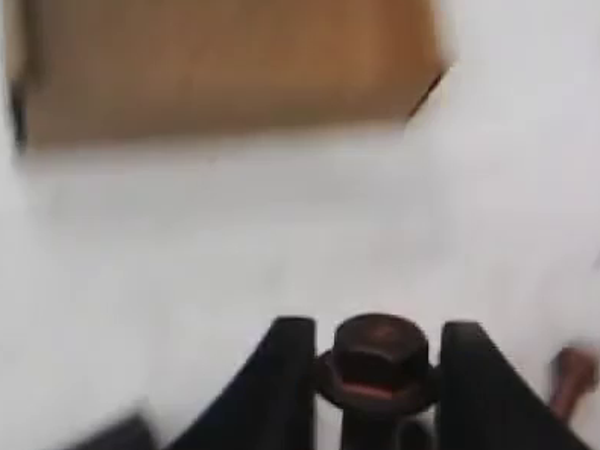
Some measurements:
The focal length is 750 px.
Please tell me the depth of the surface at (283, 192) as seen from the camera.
28 cm
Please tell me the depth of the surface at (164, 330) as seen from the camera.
25 cm
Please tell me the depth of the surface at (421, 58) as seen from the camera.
27 cm
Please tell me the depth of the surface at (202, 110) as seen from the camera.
26 cm
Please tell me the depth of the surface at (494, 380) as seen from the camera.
9 cm
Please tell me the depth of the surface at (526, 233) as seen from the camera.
30 cm
